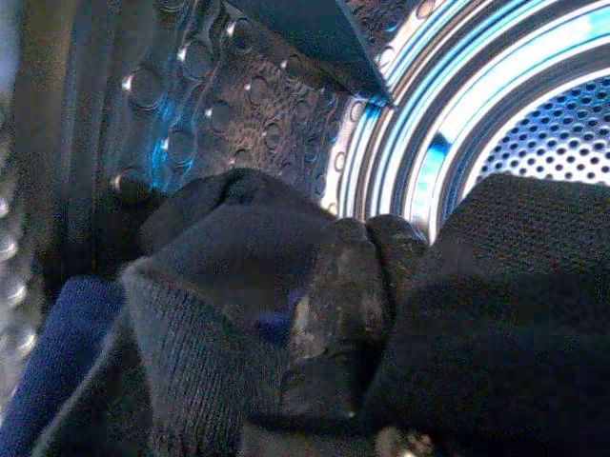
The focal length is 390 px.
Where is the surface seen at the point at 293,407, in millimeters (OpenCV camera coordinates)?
(-2, 30, 63)

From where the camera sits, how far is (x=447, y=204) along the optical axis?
1.590ft

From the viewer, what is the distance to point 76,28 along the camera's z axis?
6.33 inches

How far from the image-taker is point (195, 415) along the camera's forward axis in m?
0.06

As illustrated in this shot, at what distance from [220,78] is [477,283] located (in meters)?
0.25

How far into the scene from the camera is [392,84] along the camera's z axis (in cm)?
44.9

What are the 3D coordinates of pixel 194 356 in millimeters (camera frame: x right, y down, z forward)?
(-19, 22, 64)

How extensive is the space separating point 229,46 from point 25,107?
15.3 cm

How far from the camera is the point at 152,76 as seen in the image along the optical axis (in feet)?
0.70

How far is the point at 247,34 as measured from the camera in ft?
0.90

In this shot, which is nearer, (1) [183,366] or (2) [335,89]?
(1) [183,366]

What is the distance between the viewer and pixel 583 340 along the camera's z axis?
58mm

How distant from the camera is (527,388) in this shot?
61mm

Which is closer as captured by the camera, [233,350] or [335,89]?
[233,350]

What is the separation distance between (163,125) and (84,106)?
5.5 centimetres

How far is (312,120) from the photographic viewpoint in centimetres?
40.1

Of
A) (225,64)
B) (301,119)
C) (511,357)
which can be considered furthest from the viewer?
(301,119)

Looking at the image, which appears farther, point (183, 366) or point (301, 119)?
point (301, 119)

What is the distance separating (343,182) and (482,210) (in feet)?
1.33

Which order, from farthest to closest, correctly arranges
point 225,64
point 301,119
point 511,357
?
point 301,119, point 225,64, point 511,357

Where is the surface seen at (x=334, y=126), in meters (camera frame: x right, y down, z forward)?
(0.032, -0.112, 0.434)

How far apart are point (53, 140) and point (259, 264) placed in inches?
4.40
